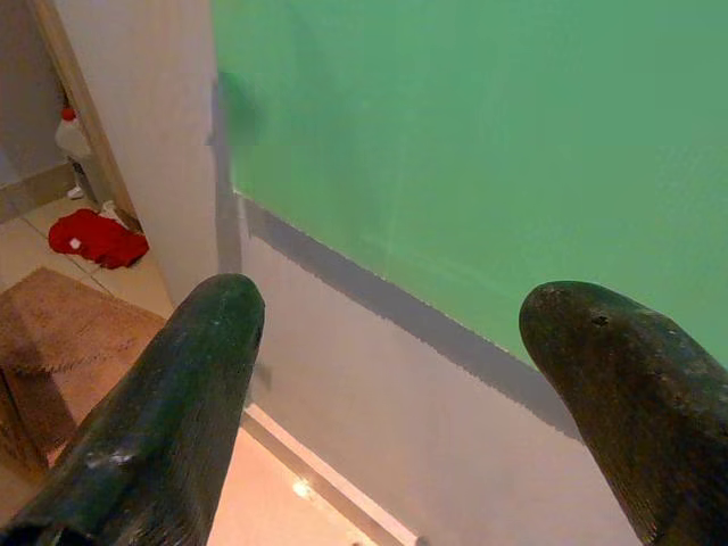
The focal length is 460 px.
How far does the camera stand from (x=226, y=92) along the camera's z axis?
0.339 m

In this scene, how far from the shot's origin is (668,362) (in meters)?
0.065

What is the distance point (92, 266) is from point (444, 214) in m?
1.023

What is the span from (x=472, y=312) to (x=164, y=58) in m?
0.330

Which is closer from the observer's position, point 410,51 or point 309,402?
point 410,51

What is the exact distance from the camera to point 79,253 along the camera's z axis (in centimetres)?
106.0

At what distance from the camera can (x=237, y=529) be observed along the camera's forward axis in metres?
0.733

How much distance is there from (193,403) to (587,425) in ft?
0.221

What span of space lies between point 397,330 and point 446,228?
0.140 metres

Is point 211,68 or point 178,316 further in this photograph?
point 211,68

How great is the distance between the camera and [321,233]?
356mm

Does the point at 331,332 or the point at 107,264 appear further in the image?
the point at 107,264

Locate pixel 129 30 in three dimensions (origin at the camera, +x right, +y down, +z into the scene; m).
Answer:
(-0.204, -0.210, 0.402)

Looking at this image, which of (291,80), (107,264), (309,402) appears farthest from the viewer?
(107,264)

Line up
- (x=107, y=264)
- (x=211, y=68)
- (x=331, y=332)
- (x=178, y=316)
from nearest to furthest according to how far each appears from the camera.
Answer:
(x=178, y=316) < (x=211, y=68) < (x=331, y=332) < (x=107, y=264)

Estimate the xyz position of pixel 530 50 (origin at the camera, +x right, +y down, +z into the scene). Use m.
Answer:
(0.072, -0.093, 0.194)

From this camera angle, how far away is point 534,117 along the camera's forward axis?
0.207 meters

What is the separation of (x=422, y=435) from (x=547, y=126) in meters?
0.349

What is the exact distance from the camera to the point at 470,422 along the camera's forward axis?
0.395 meters

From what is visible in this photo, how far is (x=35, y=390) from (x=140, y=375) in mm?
994

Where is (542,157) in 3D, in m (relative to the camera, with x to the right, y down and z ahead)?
(0.085, -0.052, 0.214)

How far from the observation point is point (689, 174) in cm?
18.1

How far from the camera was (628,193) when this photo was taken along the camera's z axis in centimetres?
19.9
